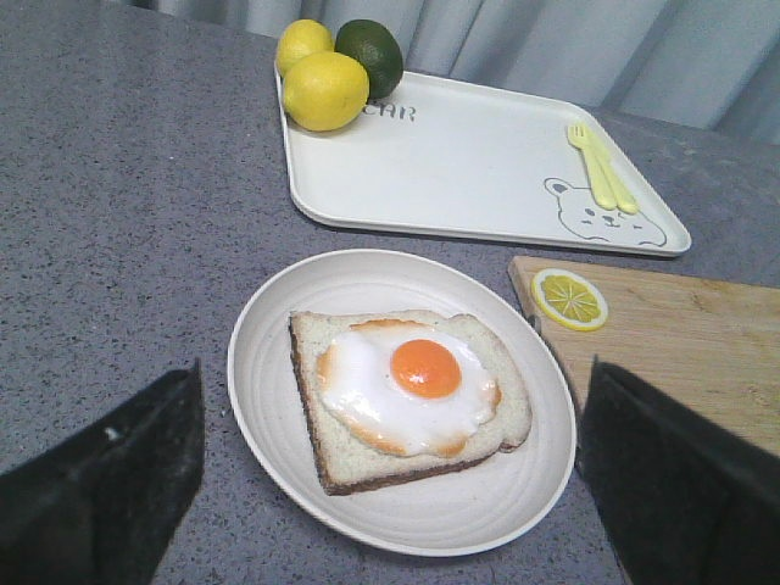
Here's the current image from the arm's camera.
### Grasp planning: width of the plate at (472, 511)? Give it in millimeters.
The span of the plate at (472, 511) from edge to edge is 194 mm.

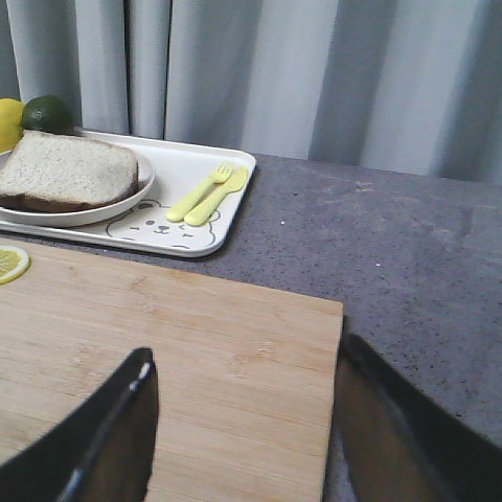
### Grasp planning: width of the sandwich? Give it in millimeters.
The span of the sandwich from edge to edge is 137 mm.

